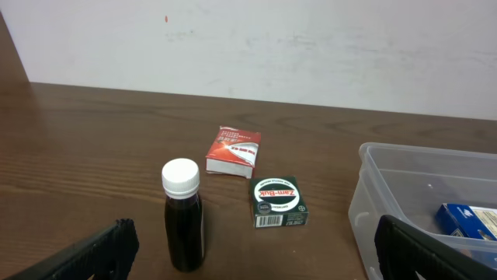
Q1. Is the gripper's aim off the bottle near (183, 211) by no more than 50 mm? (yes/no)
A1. No

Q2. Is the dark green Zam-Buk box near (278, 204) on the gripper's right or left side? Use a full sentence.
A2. To grasp the dark green Zam-Buk box near (278, 204), the jaws have to slide right.

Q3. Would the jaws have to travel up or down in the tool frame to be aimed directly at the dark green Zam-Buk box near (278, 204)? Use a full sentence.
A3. For pointing at the dark green Zam-Buk box near (278, 204), the required vertical shift in the gripper's own frame is down.

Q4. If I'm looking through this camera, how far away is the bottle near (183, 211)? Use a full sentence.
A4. Looking through the camera, the bottle near (183, 211) is about 207 mm away.

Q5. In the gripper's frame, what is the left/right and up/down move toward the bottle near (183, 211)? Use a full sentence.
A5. To center the bottle near (183, 211) on the tool axis, the gripper moves 54 mm left and 71 mm down.

